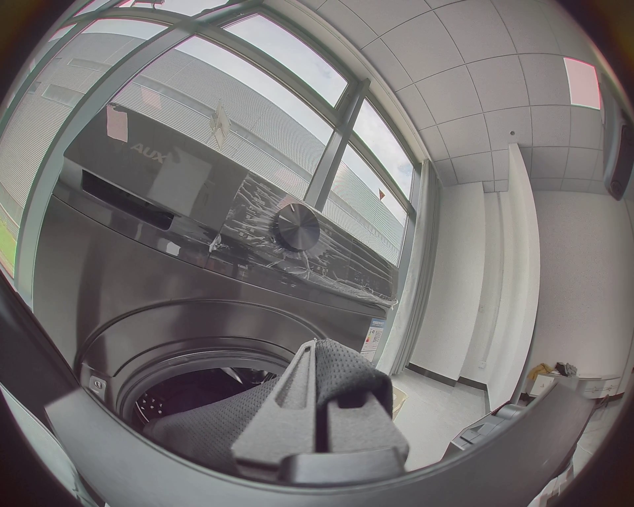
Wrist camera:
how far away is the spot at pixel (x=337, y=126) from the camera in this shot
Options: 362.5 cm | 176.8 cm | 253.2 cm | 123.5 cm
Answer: 123.5 cm
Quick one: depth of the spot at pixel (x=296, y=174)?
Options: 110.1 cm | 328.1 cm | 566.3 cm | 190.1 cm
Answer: 110.1 cm
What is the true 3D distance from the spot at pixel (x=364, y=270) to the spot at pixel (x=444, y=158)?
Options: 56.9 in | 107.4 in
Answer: 107.4 in
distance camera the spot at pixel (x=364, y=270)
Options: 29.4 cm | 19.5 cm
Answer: 29.4 cm
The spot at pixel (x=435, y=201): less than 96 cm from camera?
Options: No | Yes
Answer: No
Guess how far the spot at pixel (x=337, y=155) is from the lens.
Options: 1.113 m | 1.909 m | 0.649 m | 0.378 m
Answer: 1.113 m
